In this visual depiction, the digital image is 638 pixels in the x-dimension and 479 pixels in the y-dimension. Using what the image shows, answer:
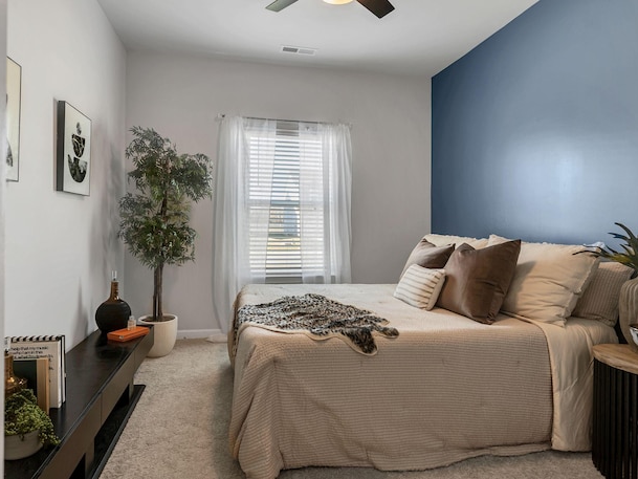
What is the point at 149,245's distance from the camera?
11.5 feet

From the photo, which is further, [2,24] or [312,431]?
[312,431]

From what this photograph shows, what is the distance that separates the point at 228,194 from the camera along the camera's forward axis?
4.27m

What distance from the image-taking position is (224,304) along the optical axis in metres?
4.33

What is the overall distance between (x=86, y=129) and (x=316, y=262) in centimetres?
243

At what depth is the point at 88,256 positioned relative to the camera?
3107 mm

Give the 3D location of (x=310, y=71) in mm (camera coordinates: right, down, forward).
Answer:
(-87, -1761, 4506)

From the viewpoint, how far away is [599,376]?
2017mm

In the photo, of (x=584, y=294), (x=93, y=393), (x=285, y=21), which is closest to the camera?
(x=93, y=393)

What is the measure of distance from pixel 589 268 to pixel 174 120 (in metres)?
3.74

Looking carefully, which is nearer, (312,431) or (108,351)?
(312,431)

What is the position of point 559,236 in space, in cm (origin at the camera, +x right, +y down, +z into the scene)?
(168, -2, 296)

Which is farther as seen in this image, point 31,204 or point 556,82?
point 556,82

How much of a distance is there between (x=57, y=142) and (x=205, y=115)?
196 cm

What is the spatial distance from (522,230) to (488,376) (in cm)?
164

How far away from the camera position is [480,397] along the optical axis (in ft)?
6.85

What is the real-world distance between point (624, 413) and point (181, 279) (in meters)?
3.67

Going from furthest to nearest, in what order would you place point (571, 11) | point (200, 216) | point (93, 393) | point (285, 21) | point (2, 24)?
point (200, 216)
point (285, 21)
point (571, 11)
point (93, 393)
point (2, 24)

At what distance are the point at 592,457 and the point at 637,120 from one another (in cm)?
182

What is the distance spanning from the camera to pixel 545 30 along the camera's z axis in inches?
121

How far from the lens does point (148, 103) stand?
420cm

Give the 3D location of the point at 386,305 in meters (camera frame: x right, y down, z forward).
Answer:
(0.45, 0.44, 2.85)

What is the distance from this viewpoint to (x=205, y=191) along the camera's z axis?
3795 mm
